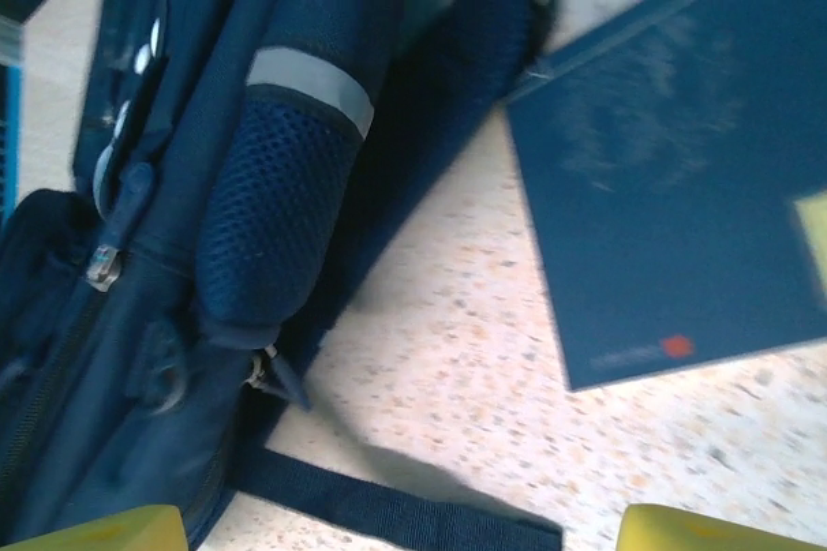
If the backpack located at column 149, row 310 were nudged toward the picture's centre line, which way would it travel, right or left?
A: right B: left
A

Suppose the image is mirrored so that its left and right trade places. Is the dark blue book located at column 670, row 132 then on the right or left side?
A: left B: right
A

